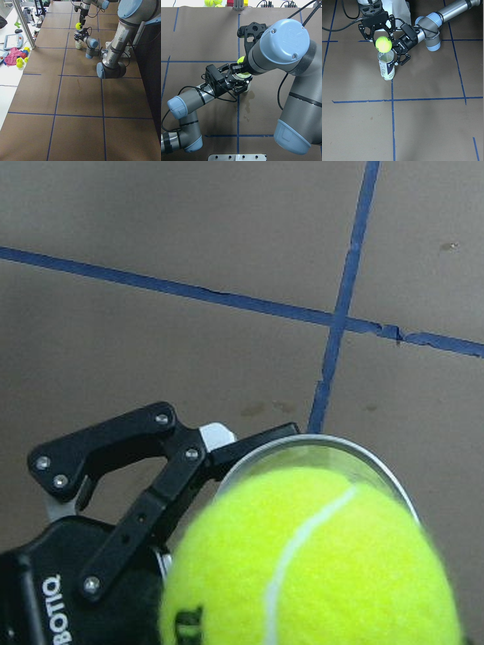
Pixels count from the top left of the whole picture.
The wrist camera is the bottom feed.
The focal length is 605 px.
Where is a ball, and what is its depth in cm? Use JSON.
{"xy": [309, 574], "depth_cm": 12.8}
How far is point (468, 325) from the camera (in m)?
0.432
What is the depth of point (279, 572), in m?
0.129
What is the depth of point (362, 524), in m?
0.138
